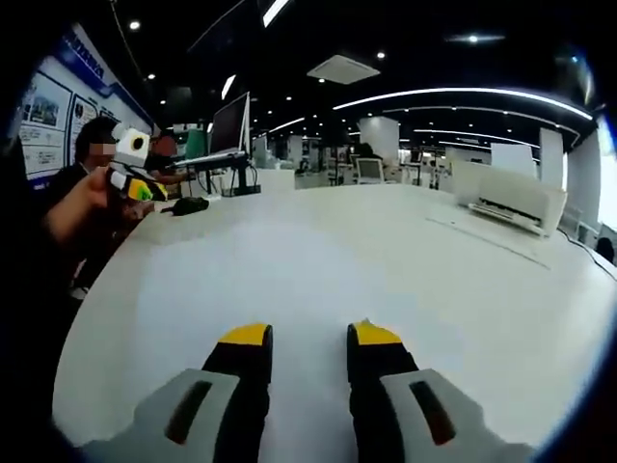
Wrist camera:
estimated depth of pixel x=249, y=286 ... 16.9 centimetres
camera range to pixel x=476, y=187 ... 46.6 centimetres
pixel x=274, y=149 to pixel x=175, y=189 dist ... 400.9 centimetres
